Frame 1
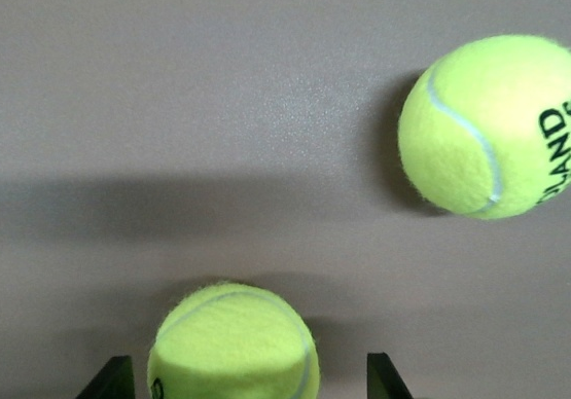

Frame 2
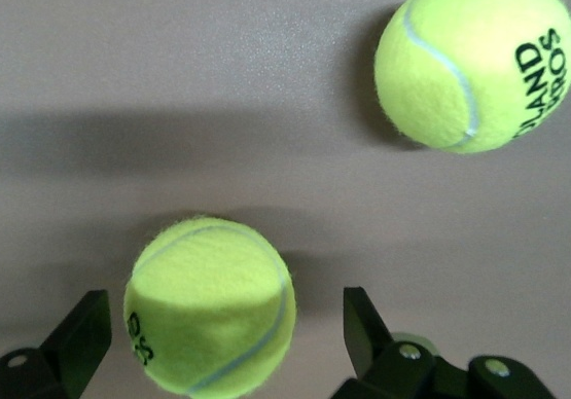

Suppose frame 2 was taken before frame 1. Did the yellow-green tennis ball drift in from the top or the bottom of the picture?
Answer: the top
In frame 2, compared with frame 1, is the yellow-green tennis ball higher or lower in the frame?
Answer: higher
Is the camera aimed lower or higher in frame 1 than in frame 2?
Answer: higher
